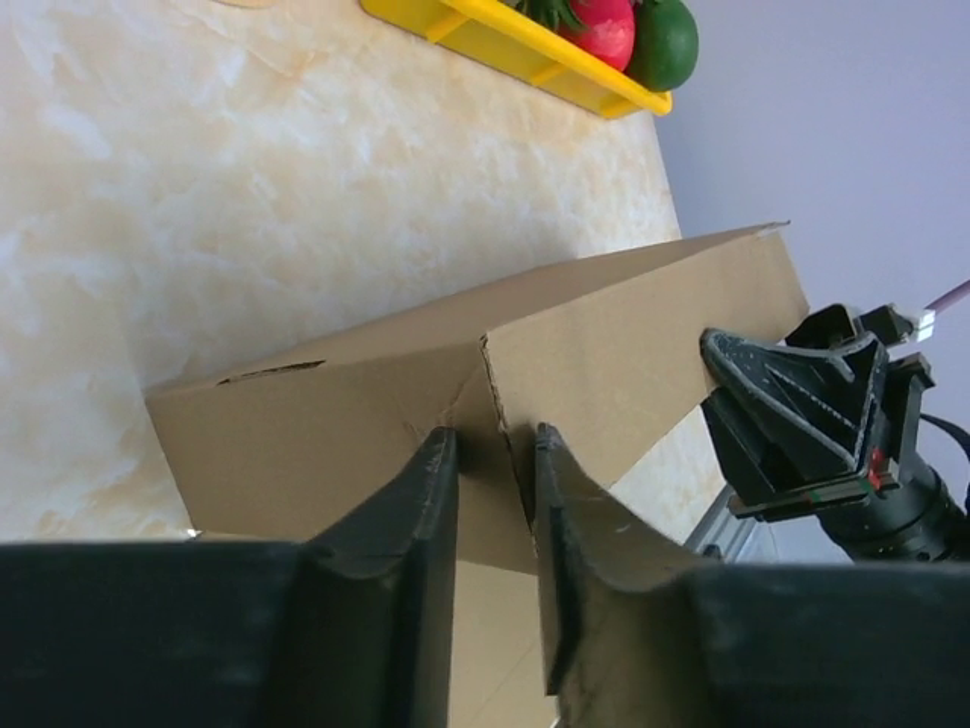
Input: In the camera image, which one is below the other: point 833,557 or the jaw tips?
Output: Point 833,557 appears below the jaw tips in the camera image.
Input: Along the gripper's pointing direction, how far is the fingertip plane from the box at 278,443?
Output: Close to 2.4 centimeters.
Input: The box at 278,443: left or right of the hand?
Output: Left.
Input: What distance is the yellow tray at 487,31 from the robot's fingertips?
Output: Distance is 35.4 centimeters.
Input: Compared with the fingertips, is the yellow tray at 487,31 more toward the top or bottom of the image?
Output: The yellow tray at 487,31 is closer to the top edge than the fingertips.
